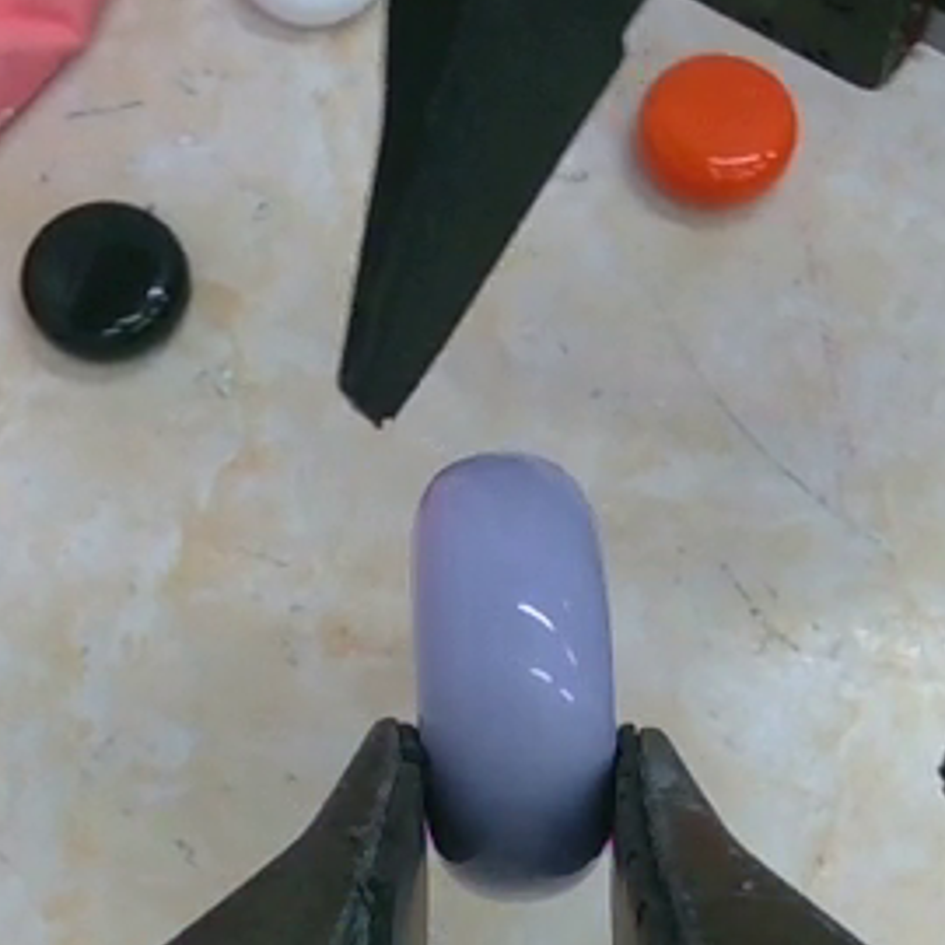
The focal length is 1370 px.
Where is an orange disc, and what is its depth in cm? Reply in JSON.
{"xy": [719, 124], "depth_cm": 40.9}
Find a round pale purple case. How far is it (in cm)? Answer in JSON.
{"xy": [509, 568], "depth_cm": 13.5}
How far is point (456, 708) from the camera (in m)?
0.131
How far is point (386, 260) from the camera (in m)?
0.174
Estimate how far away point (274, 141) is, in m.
0.428
